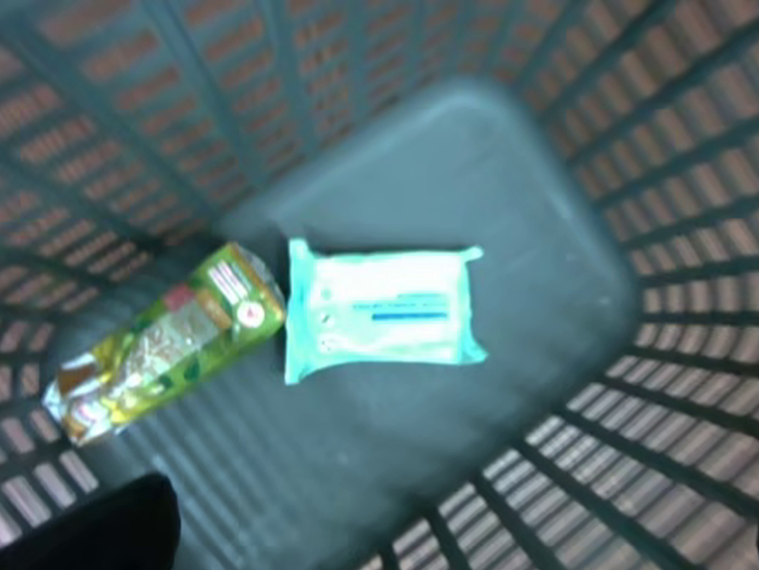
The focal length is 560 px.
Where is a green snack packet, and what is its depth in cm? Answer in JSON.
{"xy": [220, 313], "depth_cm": 30.6}
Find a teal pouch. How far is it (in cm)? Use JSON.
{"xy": [379, 306], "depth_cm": 36.0}
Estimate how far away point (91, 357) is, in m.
0.304
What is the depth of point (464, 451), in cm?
38.3
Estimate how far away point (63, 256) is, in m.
0.257
